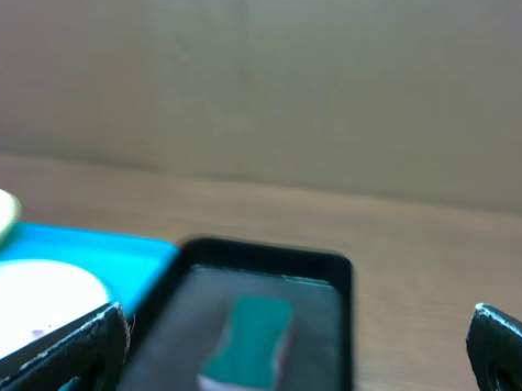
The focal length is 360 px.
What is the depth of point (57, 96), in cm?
63.7
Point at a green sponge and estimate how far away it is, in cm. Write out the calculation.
Location: (244, 367)
Endpoints: (222, 339), (283, 356)
Apparent span = sqrt((283 - 222)**2 + (356 - 339)**2) = 63 px
Real span ~ 4.9 cm
Depth = focal length * real span / apparent span = 360 * 4.9 / 63 = 28.0 cm
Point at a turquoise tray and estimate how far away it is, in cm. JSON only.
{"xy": [126, 259], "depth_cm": 41.1}
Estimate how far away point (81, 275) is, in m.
0.361
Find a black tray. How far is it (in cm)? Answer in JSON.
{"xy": [219, 269], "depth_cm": 40.5}
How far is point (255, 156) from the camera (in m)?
0.623
